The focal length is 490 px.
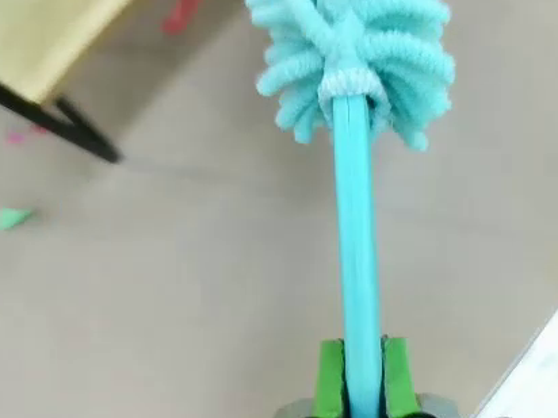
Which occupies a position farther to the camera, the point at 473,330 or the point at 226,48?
the point at 226,48

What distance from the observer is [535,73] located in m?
0.418

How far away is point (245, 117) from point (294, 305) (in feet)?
0.549

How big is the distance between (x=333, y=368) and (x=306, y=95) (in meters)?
0.074

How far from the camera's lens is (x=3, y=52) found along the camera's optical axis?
0.273 metres

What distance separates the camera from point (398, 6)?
0.382 ft

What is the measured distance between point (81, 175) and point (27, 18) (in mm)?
179

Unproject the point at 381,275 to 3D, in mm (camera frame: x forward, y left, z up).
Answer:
(409, -86, -56)

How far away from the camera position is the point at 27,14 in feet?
0.900

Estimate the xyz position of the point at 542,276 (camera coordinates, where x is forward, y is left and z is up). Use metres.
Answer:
(0.401, -0.239, -0.061)

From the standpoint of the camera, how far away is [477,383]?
1.297 ft

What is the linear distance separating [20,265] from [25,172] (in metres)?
0.088

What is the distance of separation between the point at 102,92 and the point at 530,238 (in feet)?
1.368

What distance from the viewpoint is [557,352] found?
1.742 feet

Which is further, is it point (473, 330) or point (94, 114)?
point (94, 114)

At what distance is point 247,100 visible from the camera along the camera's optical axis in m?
0.427

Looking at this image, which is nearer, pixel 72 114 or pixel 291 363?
pixel 291 363

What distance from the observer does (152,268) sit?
0.416 m

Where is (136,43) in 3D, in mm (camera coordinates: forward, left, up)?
(439, 138, 156)

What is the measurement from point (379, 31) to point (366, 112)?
0.024 metres

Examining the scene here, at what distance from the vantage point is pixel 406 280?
1.335ft
